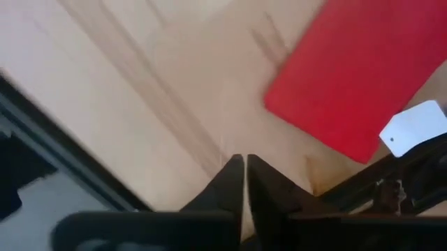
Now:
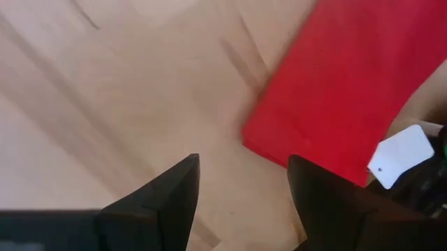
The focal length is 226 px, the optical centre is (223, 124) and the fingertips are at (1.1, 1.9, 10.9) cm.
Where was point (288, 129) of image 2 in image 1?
[303, 97]
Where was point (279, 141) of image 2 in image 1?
[294, 106]
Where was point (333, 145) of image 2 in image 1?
[344, 114]
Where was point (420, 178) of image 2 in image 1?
[440, 151]
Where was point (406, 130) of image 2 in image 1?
[420, 104]
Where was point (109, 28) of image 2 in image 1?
[174, 21]
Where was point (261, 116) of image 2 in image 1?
[280, 85]
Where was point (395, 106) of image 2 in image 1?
[413, 82]
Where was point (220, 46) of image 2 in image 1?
[249, 33]
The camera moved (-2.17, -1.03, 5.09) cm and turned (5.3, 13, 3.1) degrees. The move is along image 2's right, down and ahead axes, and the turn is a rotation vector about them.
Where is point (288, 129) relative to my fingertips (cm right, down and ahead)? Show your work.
Match in image 1: (303, 97)
Lens distortion: small
With the camera's turn undone = (303, 97) rotated by (-5.3, -13, -3.1) degrees = (247, 116)
Disparity in x = 247 - 288 = -41 px
Pixels from centre = 247 - 223 = 24 px
Depth = (focal length × move right - pixels from centre × move ahead) / disparity = (226 × (-2.17) - 24 × 5.09) / (-41) = (-490.42 - 122.16) / (-41) = -612.58 / (-41) = 14.9 cm
Right of the camera = (x - centre x) × depth / focal length = (288 - 223) × 14.9 / 226 = 4.3 cm
Down from the camera = (y - centre y) × depth / focal length = (129 - 124) × 14.9 / 226 = 0.3 cm
Offset = (right, down, depth) - fingertips = (4.3, 0.3, 14.9) - (1.1, 1.9, 10.9) = (3.2, -1.6, 4.0) cm
Would closing now pinch that exact spot? no
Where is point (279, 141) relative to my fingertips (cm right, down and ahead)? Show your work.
Match in image 1: (294, 106)
Lens distortion: small
With the camera's turn undone = (294, 106) rotated by (-5.3, -13, -3.1) degrees = (240, 125)
Disparity in x = 240 - 279 = -39 px
Pixels from centre = 240 - 223 = 17 px
Depth = (focal length × move right - pixels from centre × move ahead) / disparity = (226 × (-2.17) - 17 × 5.09) / (-39) = (-490.42 - 86.53) / (-39) = -576.95 / (-39) = 14.8 cm
Right of the camera = (x - centre x) × depth / focal length = (279 - 223) × 14.8 / 226 = 3.7 cm
Down from the camera = (y - centre y) × depth / focal length = (141 - 124) × 14.8 / 226 = 1.1 cm
Offset = (right, down, depth) - fingertips = (3.7, 1.1, 14.8) - (1.1, 1.9, 10.9) = (2.6, -0.8, 3.9) cm
Would closing now pinch that exact spot? no
